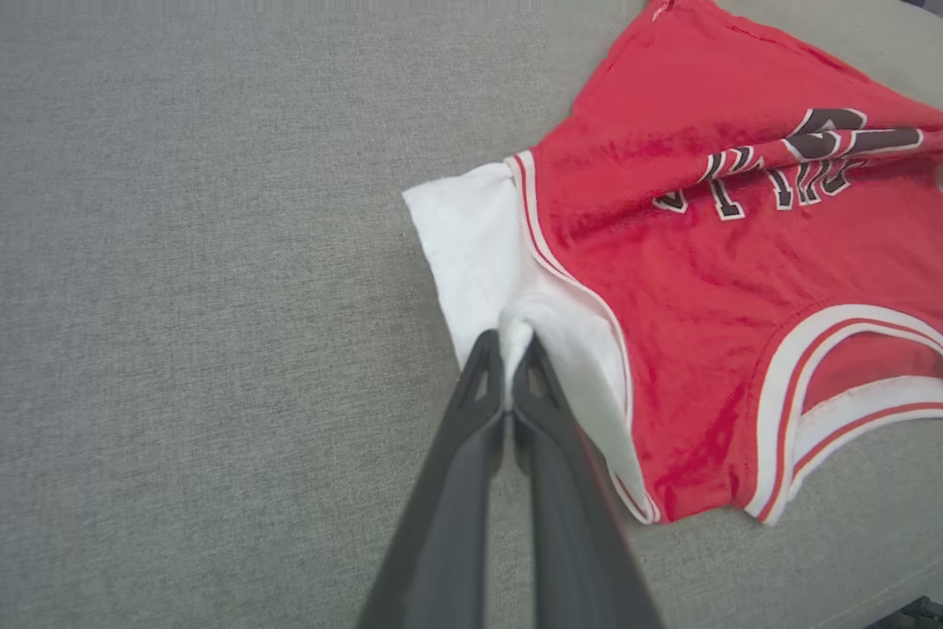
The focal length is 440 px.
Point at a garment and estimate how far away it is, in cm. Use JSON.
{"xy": [801, 299], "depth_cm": 21.8}
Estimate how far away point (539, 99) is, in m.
0.25
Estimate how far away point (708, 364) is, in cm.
19.2
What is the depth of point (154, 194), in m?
0.19
